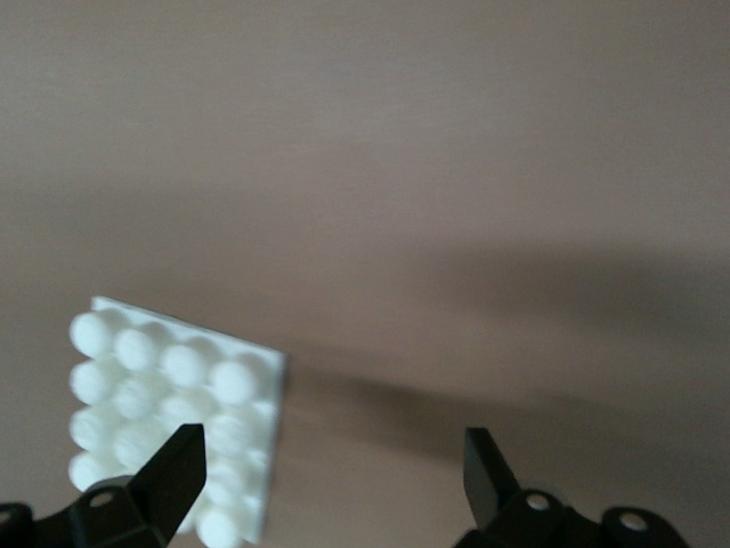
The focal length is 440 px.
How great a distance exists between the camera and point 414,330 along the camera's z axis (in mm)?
221

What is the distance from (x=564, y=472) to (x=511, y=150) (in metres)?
0.156

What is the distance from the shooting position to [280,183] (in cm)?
22.6

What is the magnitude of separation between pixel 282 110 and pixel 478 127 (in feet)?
0.314

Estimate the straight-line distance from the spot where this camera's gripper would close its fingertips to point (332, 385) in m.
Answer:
0.077

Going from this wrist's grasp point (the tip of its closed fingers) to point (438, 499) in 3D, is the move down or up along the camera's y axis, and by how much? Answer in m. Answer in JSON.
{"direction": "down", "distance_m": 0.060}

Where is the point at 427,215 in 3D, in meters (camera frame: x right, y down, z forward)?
(0.028, -0.029, 0.209)

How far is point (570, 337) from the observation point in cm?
20.2

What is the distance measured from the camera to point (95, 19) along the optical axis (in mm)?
237

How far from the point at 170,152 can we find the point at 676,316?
26.1 centimetres

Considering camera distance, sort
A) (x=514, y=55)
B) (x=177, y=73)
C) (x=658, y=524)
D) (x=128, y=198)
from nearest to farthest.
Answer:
(x=658, y=524) → (x=514, y=55) → (x=177, y=73) → (x=128, y=198)

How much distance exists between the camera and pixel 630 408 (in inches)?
7.89

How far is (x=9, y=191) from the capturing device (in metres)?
0.278

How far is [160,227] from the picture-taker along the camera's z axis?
9.92 inches

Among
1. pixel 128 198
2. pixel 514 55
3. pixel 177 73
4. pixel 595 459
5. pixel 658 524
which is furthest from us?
pixel 128 198

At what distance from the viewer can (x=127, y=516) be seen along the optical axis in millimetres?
101

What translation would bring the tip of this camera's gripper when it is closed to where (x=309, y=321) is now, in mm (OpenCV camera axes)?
(-20, -35, 73)

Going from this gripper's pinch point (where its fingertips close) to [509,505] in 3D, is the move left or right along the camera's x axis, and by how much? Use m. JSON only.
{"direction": "right", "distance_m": 0.045}

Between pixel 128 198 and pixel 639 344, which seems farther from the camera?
pixel 128 198

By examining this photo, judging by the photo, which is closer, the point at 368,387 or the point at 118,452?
the point at 368,387

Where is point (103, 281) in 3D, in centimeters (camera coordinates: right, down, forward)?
(-16.4, 0.3, 27.1)

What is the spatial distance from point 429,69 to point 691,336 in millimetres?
163

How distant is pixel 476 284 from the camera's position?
0.208 meters

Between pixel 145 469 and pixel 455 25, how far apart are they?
20.2 centimetres

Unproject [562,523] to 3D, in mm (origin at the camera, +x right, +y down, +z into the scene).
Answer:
(44, 56, 98)

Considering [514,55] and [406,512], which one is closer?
[514,55]

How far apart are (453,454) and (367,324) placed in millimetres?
81
